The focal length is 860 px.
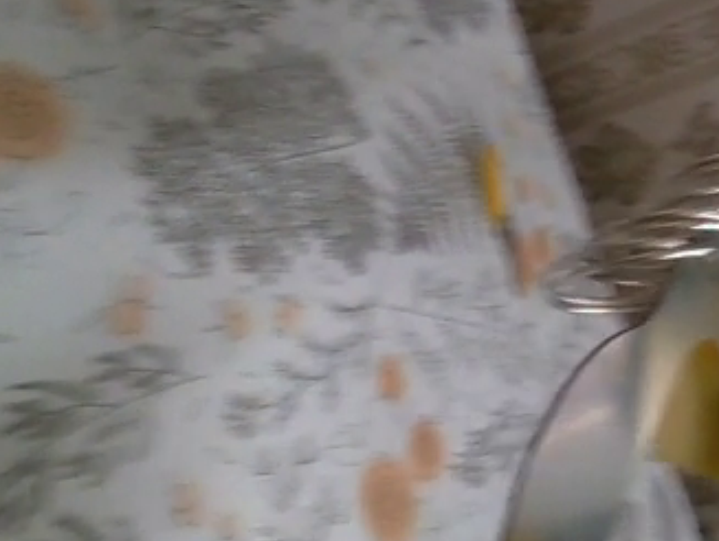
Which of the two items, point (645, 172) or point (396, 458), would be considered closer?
point (396, 458)

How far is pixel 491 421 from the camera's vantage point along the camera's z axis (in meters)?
0.446

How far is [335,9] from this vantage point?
0.432 m

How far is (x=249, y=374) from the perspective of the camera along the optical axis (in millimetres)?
315

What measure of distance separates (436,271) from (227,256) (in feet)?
0.481

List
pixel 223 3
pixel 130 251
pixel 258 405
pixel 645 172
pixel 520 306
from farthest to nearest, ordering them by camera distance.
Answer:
pixel 645 172 → pixel 520 306 → pixel 223 3 → pixel 258 405 → pixel 130 251

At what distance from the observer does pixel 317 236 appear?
14.57 inches

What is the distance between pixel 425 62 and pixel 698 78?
24.9 cm

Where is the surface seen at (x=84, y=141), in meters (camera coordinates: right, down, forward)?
(-0.086, -0.040, 0.286)

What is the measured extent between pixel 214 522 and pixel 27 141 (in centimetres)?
13.1

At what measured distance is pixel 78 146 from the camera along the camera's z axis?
285 millimetres

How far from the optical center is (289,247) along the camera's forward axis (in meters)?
0.353

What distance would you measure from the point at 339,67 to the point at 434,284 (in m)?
0.115

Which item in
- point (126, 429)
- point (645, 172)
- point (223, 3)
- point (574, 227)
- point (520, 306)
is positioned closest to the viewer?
point (126, 429)

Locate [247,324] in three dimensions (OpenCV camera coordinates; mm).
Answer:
(-40, 20, 321)

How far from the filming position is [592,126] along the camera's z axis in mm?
671

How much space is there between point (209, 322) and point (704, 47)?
1.538ft

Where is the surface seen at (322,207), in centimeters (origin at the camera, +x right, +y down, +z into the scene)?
(-1.5, -2.7, 37.9)

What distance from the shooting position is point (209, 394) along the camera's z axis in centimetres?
29.8

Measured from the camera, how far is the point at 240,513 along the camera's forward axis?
0.293 m

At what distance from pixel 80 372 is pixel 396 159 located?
22.3cm

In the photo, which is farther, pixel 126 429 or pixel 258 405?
pixel 258 405

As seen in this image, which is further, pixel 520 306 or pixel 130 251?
pixel 520 306
